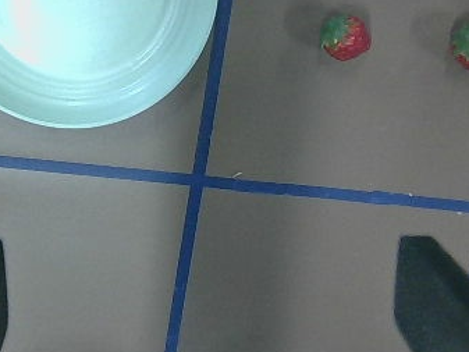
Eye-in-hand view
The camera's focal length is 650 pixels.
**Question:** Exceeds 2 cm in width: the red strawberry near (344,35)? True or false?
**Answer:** True.

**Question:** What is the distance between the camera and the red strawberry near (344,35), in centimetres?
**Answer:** 43.6

